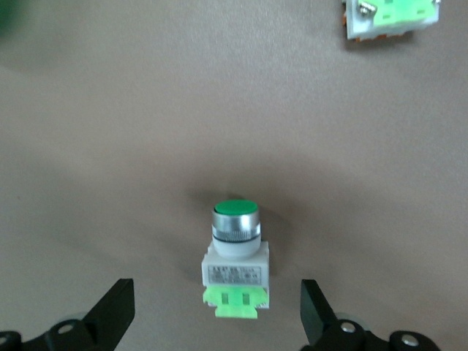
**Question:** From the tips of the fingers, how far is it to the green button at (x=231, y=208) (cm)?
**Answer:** 4.7 cm

